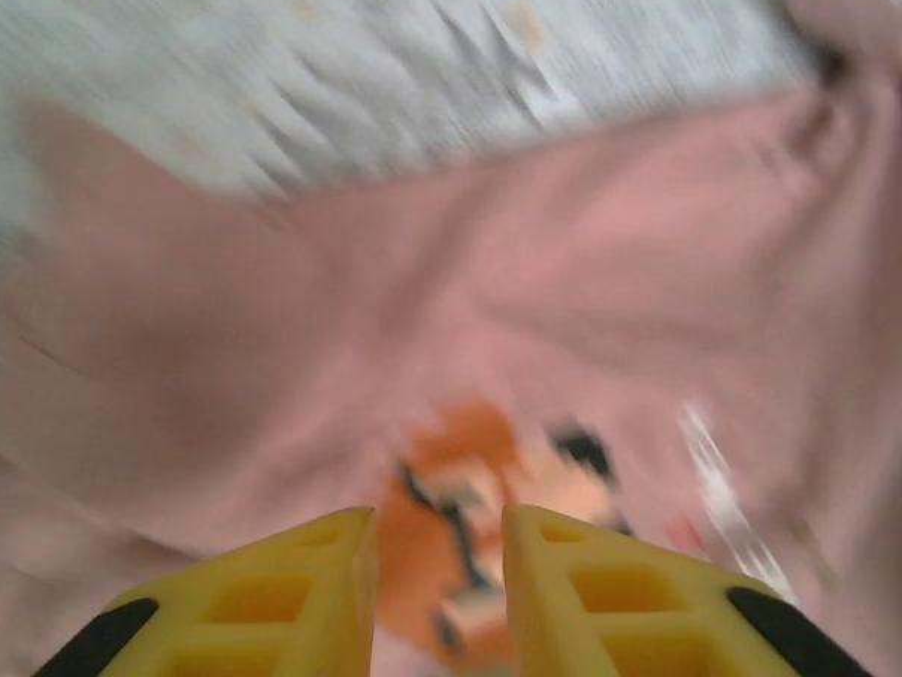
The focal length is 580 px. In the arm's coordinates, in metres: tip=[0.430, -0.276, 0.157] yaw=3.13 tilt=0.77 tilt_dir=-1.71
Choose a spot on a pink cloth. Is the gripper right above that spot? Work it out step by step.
Pink cloth: at (209, 377)
Where the gripper would land: (398, 517)
Gap right in the image ≈ -0.075 m
Gap up in the image ≈ 0.053 m
Image right, in the arm's axes = (cos(yaw), sin(yaw)) = (cos(3.13), sin(3.13)) = (-1.000, 0.012)
Image up, in the arm's axes = (-sin(yaw), cos(yaw)) = (-0.012, -1.000)
Move = gap right * image right + gap up * image up = -0.075 * (-1.000, 0.012) + 0.053 * (-0.012, -1.000) = (0.074, -0.054) m
Goal = tip + move = (0.430, -0.276) + (0.074, -0.054) = (0.504, -0.330) m
Distance to move = sqrt(0.074^2 + (-0.054)^2) = 0.092 m
Lined up (within 0.02 m)? 0.092 >= 0.02, so no
